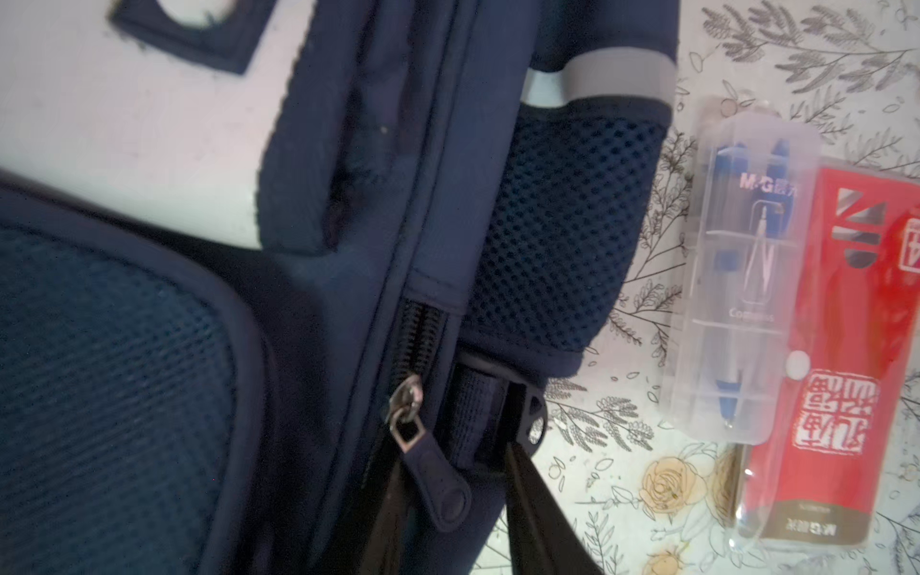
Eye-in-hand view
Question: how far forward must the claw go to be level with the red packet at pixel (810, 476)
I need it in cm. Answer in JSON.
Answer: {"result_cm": 3.3}

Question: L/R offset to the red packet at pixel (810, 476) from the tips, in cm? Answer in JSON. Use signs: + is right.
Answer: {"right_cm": 16.9}

